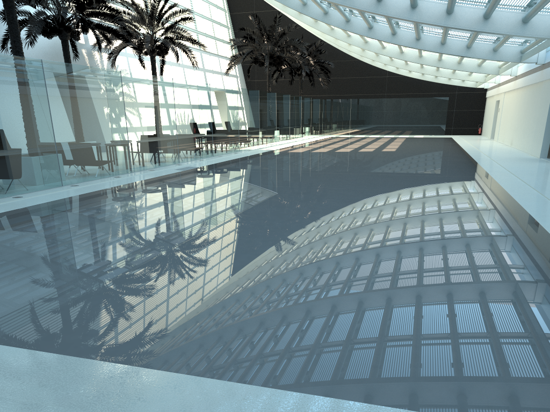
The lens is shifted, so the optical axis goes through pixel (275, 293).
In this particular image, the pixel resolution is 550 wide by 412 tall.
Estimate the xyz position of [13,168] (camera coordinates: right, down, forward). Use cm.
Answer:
(-529, -252, 947)

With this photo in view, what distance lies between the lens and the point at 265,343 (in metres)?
3.38

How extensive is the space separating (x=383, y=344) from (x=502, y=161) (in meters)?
14.8

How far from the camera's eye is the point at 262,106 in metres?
23.3

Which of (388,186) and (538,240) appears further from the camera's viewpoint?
(388,186)

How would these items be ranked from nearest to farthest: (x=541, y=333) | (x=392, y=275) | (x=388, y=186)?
(x=541, y=333), (x=392, y=275), (x=388, y=186)

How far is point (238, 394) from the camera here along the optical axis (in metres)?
2.75

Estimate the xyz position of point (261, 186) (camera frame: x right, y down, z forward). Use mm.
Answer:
(-317, -2455, 10823)

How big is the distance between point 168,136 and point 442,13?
8666 mm

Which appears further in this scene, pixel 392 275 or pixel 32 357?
pixel 392 275

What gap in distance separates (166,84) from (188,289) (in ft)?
40.5

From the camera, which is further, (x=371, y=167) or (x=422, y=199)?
(x=371, y=167)

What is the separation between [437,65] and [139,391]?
25591 mm

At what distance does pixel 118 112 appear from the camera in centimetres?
1253

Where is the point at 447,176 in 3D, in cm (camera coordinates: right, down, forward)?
(453, -306, 1231)

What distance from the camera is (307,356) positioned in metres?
3.19

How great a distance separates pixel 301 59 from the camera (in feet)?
86.9

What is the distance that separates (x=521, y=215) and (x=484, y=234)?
5.49 feet

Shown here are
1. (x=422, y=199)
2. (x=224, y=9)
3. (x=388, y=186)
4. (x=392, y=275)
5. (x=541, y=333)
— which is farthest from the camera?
(x=224, y=9)

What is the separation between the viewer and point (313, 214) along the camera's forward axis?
7778 mm

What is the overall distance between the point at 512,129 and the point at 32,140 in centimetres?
2151

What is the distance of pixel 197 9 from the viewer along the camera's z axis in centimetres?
3195

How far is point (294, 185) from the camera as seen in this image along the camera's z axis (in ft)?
35.9
